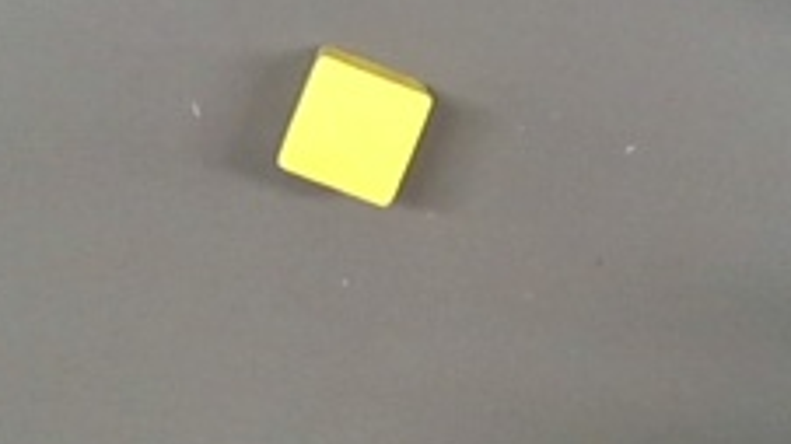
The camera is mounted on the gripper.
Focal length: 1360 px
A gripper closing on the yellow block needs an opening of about 5.0 cm.
